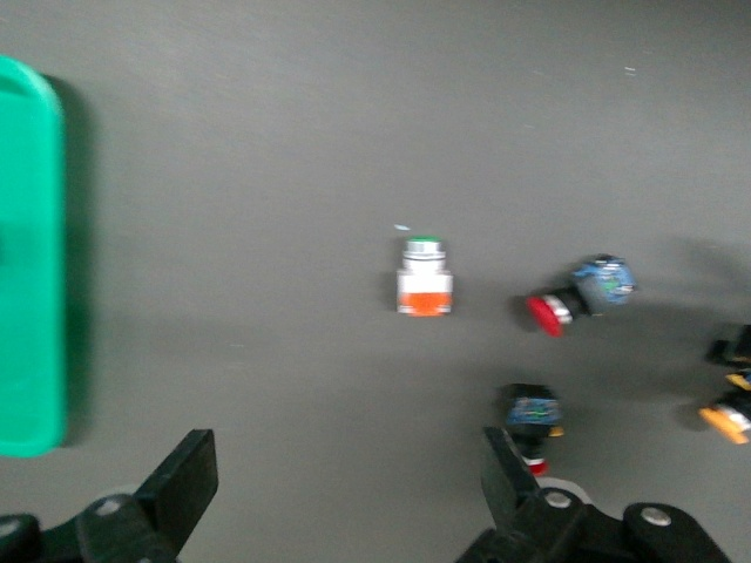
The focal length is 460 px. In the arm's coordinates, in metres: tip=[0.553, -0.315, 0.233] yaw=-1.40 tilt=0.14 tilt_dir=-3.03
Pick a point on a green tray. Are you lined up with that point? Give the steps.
Green tray: pixel (32, 296)
Where the gripper would land: (369, 297)
Error right in the picture ≈ -0.294 m
Error up in the picture ≈ 0.008 m
Picture right, in the arm's axes = (cos(yaw), sin(yaw)) = (cos(-1.40), sin(-1.40)) = (0.170, -0.985)
Picture up, in the arm's axes = (-sin(yaw), cos(yaw)) = (0.985, 0.170)
Move = error right · picture right + error up · picture up = -0.294 · (0.170, -0.985) + 0.008 · (0.985, 0.170) = (-0.042, 0.291) m
Target = tip + move = (0.553, -0.315) + (-0.042, 0.291) = (0.511, -0.024) m
Length of the move = √((-0.042)² + 0.291²) = 0.294 m
Lined up (within 0.02 m)? 0.294 ≥ 0.02, so no
